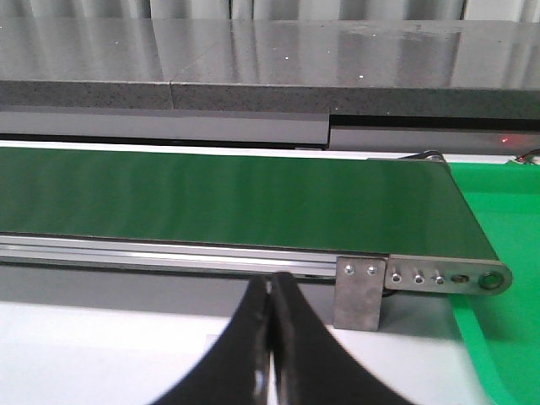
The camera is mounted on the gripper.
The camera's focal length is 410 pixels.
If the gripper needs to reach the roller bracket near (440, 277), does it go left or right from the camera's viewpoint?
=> Right.
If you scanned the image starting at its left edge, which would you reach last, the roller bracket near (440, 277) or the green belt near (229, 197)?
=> The roller bracket.
